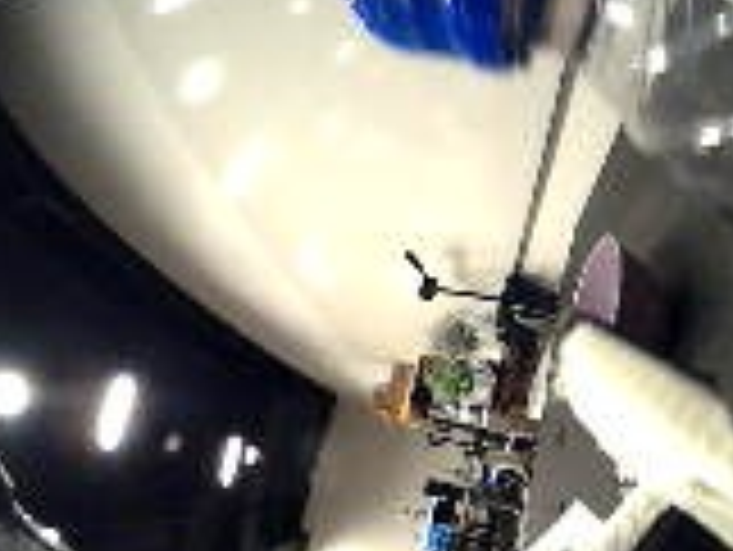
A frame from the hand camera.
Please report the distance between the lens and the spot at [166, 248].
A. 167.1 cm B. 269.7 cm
B

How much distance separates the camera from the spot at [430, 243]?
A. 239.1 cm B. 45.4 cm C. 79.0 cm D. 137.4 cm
D

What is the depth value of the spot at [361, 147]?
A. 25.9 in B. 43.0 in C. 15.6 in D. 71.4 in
B

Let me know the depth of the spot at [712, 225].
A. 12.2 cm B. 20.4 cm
B

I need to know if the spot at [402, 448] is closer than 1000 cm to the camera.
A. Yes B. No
A

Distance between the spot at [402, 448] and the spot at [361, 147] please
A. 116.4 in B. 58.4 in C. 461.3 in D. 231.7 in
D

